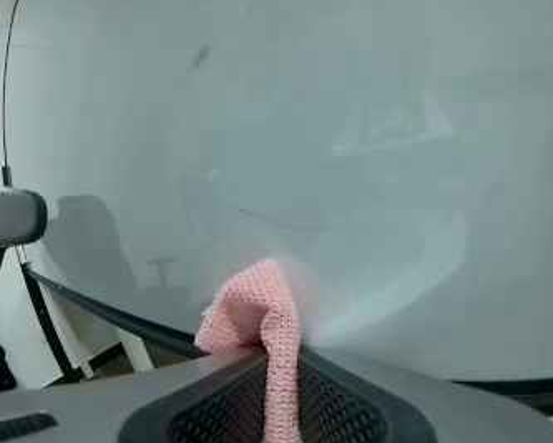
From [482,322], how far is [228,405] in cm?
10.4

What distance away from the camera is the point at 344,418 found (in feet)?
0.22

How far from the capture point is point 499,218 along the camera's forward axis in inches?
2.34

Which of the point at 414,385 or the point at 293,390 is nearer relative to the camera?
the point at 414,385

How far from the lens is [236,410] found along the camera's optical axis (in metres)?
0.08

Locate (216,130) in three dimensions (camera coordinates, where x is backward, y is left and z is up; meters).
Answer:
(-0.111, 0.028, 0.042)

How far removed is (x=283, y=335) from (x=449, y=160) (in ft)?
0.29

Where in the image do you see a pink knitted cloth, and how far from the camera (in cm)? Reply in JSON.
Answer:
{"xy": [283, 389], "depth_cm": 9.4}

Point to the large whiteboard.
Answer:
[425, 62]

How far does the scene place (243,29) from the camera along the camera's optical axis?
9.7 cm

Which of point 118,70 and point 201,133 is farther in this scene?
point 118,70

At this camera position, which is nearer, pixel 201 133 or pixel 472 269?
pixel 472 269

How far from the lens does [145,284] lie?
6.44 inches

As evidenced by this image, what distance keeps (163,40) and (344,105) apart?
120 millimetres

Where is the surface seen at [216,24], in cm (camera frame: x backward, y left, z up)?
(-10.4, 3.0, 9.6)

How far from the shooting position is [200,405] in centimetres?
6.3

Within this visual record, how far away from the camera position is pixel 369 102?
76 millimetres

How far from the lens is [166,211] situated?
0.14 m

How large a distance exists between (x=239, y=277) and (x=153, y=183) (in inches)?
3.18
